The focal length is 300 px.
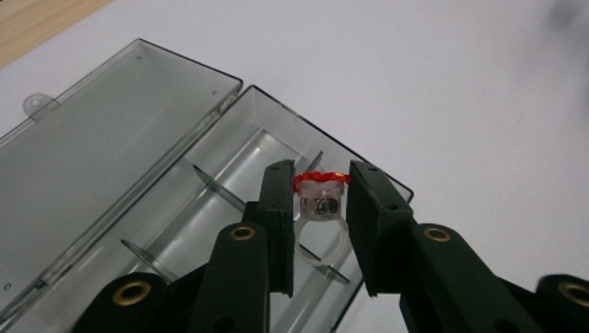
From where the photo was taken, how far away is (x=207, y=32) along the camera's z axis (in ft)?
0.880

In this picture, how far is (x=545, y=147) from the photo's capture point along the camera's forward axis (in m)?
0.254

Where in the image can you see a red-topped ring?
(320, 199)

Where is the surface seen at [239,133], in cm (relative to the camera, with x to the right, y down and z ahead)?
(-4.1, -2.4, 22.4)

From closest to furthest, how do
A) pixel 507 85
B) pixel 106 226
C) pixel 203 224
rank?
pixel 106 226, pixel 203 224, pixel 507 85

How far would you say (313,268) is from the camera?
0.200 m

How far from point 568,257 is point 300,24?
286 mm

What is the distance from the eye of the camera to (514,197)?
0.233 m

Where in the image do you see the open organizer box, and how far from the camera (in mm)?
[172,172], 179 mm

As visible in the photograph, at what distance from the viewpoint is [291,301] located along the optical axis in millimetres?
192

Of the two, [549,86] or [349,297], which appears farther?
[549,86]

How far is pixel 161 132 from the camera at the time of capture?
0.698ft

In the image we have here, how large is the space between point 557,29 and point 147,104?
401mm

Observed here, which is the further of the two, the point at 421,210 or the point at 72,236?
the point at 421,210

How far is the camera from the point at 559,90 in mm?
278

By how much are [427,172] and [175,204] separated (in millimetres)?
188

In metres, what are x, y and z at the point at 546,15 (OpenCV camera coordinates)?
(0.264, -0.158, 0.314)

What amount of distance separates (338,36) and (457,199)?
0.175 m

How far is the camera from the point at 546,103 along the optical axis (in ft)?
0.891
